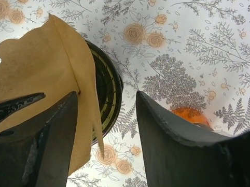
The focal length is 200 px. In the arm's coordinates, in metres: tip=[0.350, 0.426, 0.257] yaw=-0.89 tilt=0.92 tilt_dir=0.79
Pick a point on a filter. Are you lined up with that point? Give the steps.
Filter: pixel (38, 78)
Spot straight below the gripper: (114, 91)
Gap right in the image ≈ -0.061 m
Gap up in the image ≈ 0.013 m
Image right, in the arm's axes = (cos(yaw), sin(yaw)) = (cos(-0.89), sin(-0.89)) = (0.629, -0.777)
Image up, in the arm's axes = (-sin(yaw), cos(yaw)) = (0.777, 0.629)
Move = gap right * image right + gap up * image up = -0.061 * (0.629, -0.777) + 0.013 * (0.777, 0.629) = (-0.028, 0.056) m
Target = tip + move = (0.350, 0.426) + (-0.028, 0.056) = (0.322, 0.482) m
Length of the move = sqrt((-0.028)^2 + 0.056^2) = 0.063 m
Lined up (within 0.02 m)? 0.063 >= 0.02, so no
